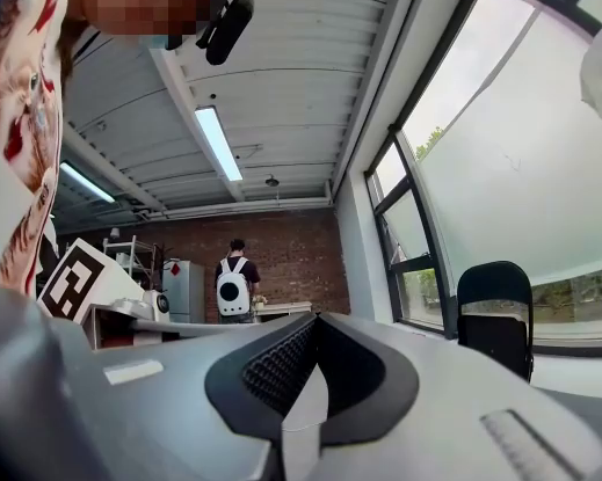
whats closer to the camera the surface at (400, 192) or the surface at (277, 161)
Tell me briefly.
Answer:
Going with the surface at (400, 192).
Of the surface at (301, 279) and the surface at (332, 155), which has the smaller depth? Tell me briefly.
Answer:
The surface at (332, 155).
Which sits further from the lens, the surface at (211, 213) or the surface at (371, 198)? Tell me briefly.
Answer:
The surface at (211, 213) is deeper.
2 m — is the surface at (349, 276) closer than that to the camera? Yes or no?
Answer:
no
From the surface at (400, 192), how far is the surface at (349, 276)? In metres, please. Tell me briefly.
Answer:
Best guess: 1.70 m.
